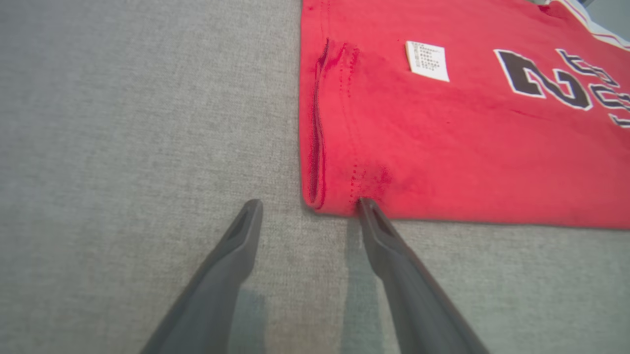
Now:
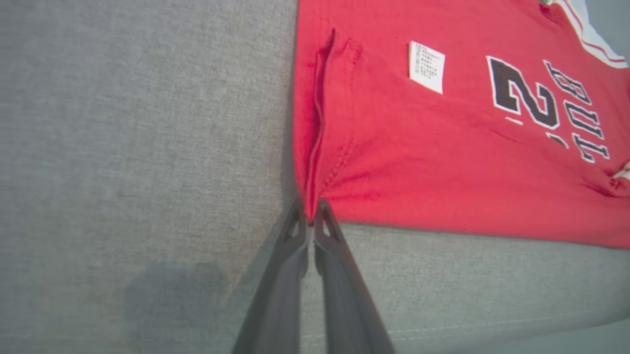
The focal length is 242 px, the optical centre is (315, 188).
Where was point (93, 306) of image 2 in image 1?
out of view
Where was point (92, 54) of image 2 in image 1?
[60, 246]
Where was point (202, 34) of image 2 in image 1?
[187, 197]
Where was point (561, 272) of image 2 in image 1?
out of view
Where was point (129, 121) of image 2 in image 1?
[98, 331]
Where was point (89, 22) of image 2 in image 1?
[59, 204]
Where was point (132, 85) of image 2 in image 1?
[103, 282]
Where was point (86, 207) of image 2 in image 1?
out of view
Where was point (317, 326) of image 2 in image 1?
out of view
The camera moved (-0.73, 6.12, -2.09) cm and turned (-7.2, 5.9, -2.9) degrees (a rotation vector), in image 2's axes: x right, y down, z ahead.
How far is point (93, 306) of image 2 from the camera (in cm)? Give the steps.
Match in image 1: out of view, so can't triangulate
Depth by eye: about 8.6 cm
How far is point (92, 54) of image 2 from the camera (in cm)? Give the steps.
Match in image 1: (60, 246)
Lens distortion: too large to triangulate
Depth by eye: about 9.3 cm
